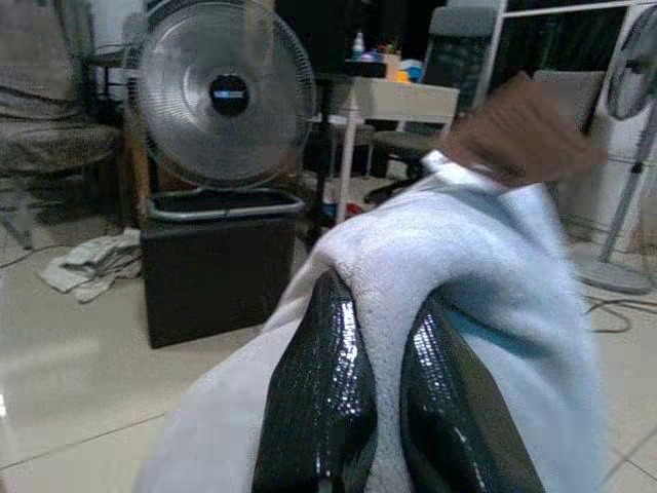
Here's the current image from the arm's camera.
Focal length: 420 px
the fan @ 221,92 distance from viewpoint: 94.2 cm
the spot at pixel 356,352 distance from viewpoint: 6.5 cm
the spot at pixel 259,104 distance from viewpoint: 100.4 cm
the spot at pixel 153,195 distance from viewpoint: 107.4 cm
